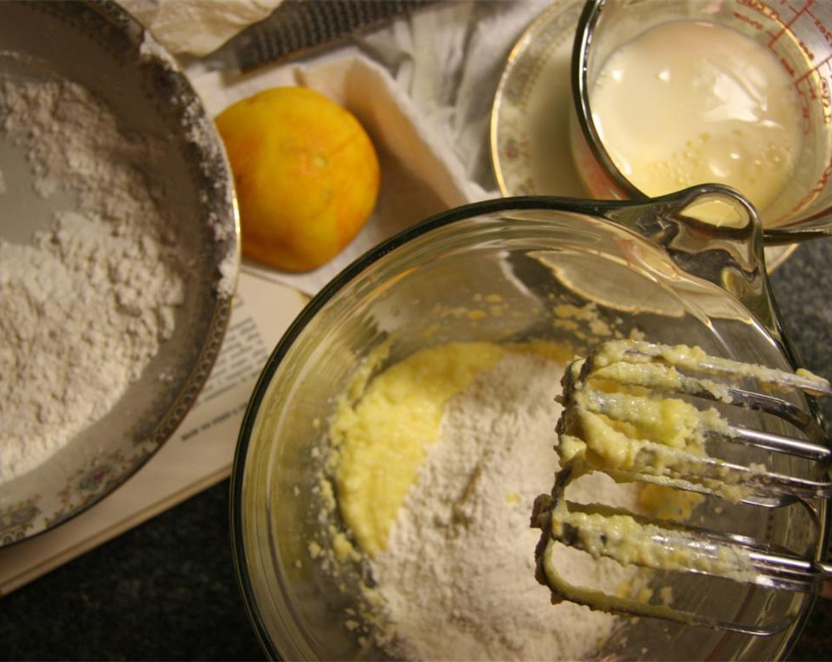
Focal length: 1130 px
camera proximity the glass bowl handle at (708, 242) vs the milk in measuring cup: The glass bowl handle.
sensor-to-whole orange distance: 46.7 centimeters.
depth of pixel (175, 333): 44.3 centimeters.
pixel (329, 155) camera depth: 47.1 centimeters.
